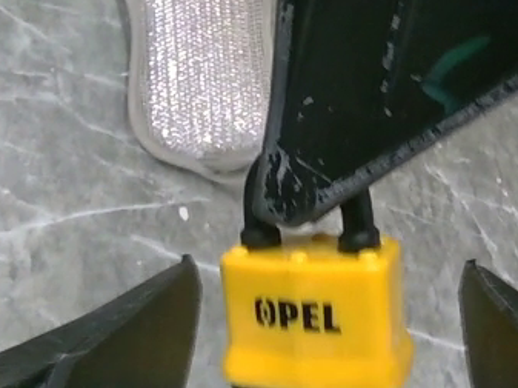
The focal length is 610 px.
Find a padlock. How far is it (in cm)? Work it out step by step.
Pixel: (317, 336)
Opposite edges: (225, 291), (402, 288)
Size in pixels = √((402 − 225)² + (291 − 288)²) = 177 px
Actual size ≈ 4.5 cm
Depth = focal length × actual size / size in pixels = 610 × 4.5 / 177 = 15.5 cm
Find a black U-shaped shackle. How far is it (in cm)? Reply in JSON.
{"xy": [260, 236], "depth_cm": 15.2}
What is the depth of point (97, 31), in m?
0.36
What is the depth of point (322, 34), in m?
0.13
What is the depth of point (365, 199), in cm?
14.7
